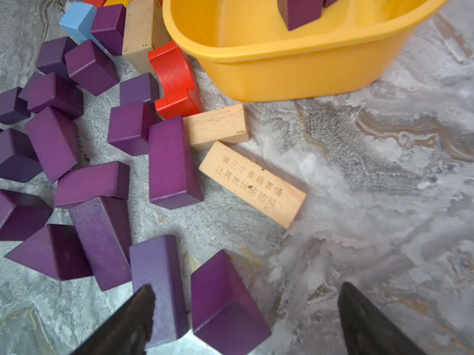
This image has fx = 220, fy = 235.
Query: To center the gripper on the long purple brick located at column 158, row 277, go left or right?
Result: left
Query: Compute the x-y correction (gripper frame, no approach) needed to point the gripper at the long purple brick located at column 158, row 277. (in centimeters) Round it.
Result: left: 6, then down: 4
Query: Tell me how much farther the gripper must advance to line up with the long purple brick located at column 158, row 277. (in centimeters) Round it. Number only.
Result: 4
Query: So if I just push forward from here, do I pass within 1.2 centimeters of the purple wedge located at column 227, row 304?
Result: no
